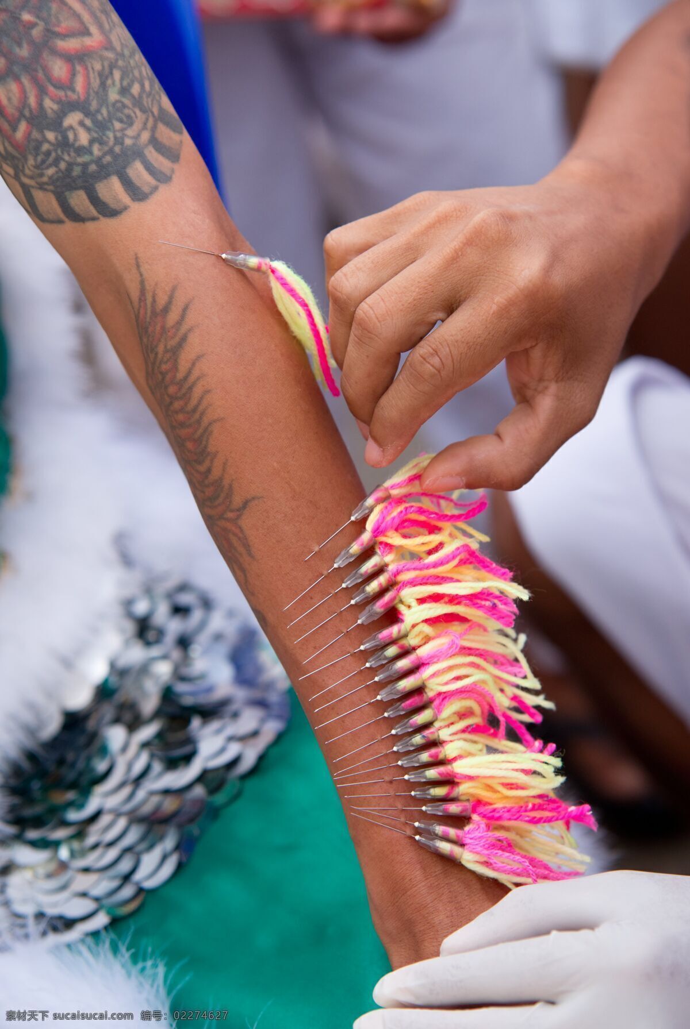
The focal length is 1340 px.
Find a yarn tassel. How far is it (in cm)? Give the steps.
Position in the image: (304, 320)
Edge pixels: (276, 261), (339, 395)
Span in the image = sqrt((339 - 276)^2 + (395 - 261)^2) = 148 px
True span: about 5.9 cm
Distance from the camera = focal length * true span / span in the image = 1340 * 5.9 / 148 = 53.4 cm
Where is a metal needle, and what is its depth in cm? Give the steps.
Position in the image: (368, 782)
Edge pixels: (336, 786), (406, 777)
Span in the image = sqrt((406 - 336)^2 + (786 - 777)^2) = 71 px
True span: about 2.7 cm
Distance from the camera = focal length * true span / span in the image = 1340 * 2.7 / 71 = 51.0 cm
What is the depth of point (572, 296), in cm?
52.8
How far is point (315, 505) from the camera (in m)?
0.525
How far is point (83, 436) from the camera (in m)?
0.632
